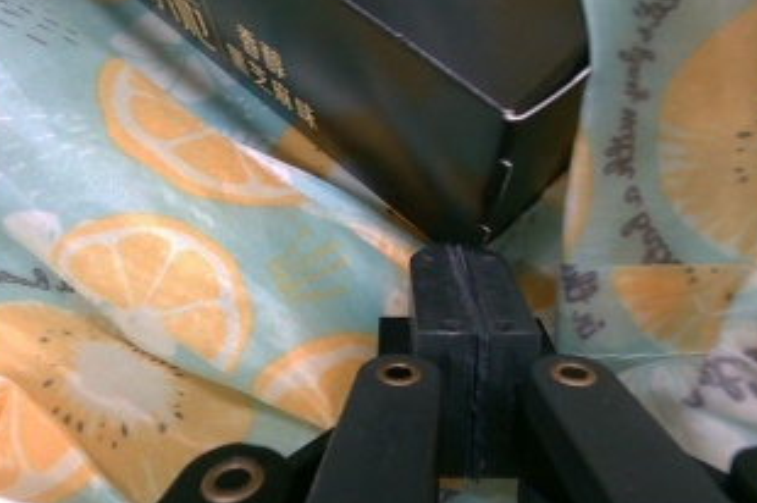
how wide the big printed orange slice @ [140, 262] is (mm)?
27 millimeters
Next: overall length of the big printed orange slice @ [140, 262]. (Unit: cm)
4.7 centimeters
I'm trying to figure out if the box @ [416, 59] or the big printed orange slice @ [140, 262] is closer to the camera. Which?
the box
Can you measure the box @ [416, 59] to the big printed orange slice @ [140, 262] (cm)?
7.4 centimeters
